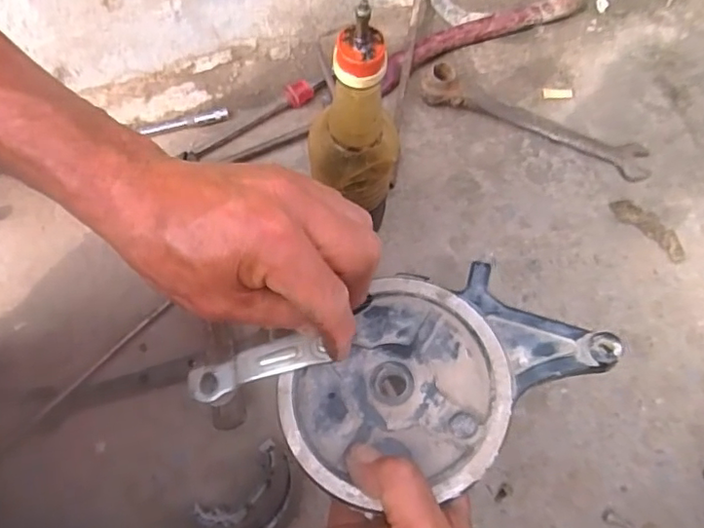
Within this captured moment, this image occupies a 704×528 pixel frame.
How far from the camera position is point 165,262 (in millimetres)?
265

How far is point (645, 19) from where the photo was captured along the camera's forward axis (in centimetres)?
73.2

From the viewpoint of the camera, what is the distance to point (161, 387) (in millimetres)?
571

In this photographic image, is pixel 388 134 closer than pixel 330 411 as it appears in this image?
No

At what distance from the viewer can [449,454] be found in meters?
0.298

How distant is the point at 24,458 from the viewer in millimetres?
550

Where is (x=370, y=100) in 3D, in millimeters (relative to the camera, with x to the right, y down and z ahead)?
(13, -118, 416)

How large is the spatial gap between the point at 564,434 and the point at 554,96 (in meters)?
0.391

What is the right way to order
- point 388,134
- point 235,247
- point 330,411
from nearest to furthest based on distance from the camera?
point 235,247
point 330,411
point 388,134

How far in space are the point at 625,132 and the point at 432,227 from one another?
0.859 feet

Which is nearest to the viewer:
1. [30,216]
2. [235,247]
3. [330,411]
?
[235,247]

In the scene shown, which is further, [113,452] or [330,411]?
[113,452]

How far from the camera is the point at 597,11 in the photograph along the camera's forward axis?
0.732 m

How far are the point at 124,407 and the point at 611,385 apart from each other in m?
0.485

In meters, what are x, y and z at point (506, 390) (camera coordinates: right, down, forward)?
(0.082, 0.066, 0.304)

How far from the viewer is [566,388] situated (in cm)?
57.7

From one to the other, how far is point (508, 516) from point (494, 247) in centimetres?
27.4

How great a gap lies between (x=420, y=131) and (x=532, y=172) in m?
0.137

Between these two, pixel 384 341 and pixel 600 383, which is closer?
pixel 384 341

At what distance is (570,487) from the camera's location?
0.556 metres

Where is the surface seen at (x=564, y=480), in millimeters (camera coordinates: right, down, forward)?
(205, 210, 557)

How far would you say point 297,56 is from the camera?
27.25 inches

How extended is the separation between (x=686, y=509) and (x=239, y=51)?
683 millimetres
